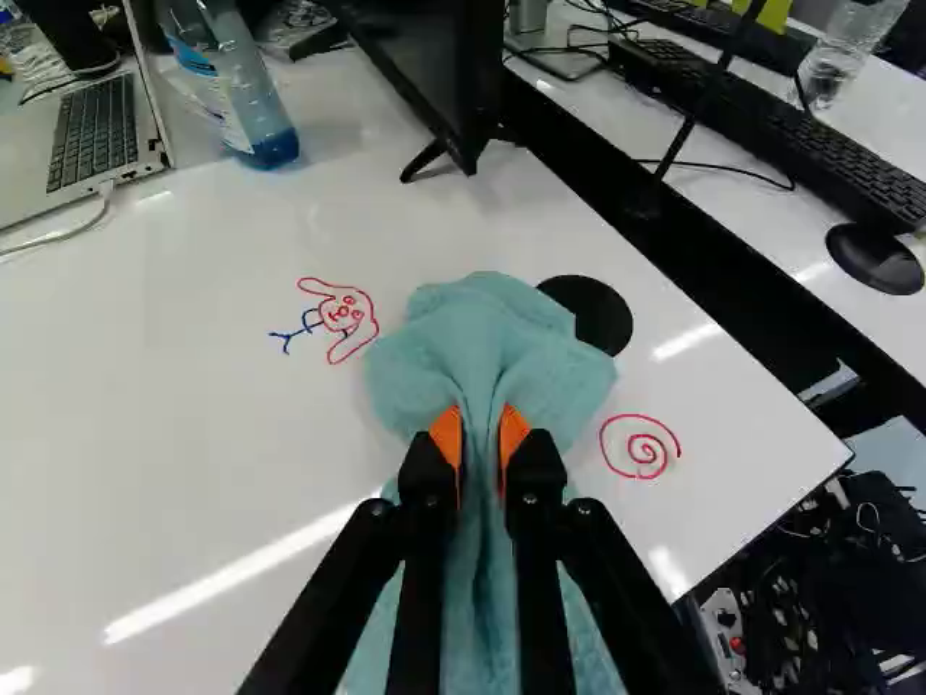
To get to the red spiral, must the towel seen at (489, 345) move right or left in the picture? Right
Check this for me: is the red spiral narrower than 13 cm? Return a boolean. True
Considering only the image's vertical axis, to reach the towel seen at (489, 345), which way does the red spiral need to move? Up
